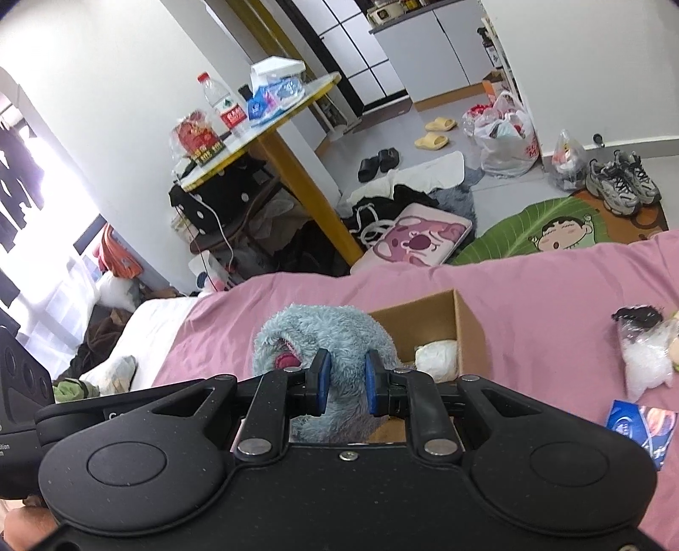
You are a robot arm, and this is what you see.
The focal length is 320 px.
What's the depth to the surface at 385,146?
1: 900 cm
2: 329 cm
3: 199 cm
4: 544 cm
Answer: 3
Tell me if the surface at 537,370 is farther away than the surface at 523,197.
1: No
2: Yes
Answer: 1
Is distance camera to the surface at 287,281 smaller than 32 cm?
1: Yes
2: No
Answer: 2
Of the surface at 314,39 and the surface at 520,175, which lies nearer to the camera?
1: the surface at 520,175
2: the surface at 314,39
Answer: 1
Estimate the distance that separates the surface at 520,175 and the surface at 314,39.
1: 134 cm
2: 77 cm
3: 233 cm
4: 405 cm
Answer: 3
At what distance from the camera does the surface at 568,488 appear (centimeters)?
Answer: 4 cm.
